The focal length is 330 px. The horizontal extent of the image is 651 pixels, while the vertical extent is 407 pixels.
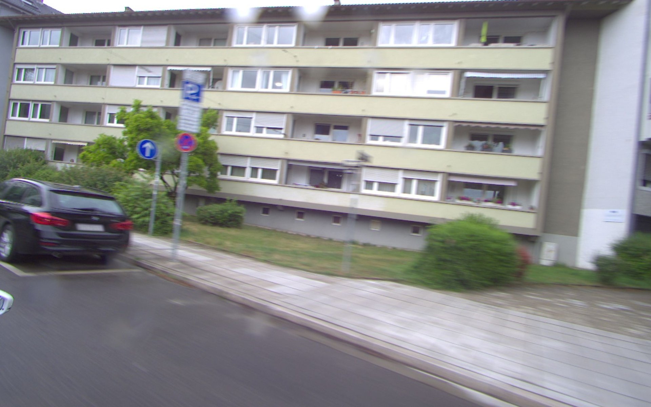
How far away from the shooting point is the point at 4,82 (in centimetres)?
2760

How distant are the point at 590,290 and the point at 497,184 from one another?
28.1 feet

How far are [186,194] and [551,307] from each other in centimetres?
2143

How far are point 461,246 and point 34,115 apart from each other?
32.6 m

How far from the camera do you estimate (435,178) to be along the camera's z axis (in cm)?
1841

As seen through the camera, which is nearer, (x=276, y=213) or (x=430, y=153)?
(x=430, y=153)

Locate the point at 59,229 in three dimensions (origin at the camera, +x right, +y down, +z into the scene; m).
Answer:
(-4.48, 0.27, 5.60)

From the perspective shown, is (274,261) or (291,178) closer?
(274,261)

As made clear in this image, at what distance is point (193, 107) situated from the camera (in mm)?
7305

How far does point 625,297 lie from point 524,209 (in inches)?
379

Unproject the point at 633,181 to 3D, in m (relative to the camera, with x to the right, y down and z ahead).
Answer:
(13.93, -1.36, 15.21)

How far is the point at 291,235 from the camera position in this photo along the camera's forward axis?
1796cm

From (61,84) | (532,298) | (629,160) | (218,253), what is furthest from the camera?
(61,84)

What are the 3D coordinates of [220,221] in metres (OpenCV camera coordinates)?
(-5.16, 0.41, 16.28)

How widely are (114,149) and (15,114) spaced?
17.8 m

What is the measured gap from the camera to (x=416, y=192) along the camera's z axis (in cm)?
1877

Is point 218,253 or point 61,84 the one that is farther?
point 61,84

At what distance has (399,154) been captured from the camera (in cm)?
1882

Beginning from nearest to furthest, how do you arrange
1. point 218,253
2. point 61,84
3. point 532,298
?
point 532,298, point 218,253, point 61,84

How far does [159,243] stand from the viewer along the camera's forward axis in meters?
9.41

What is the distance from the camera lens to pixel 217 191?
18.1 m

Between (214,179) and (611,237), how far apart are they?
19979 mm

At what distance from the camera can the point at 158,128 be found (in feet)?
53.2
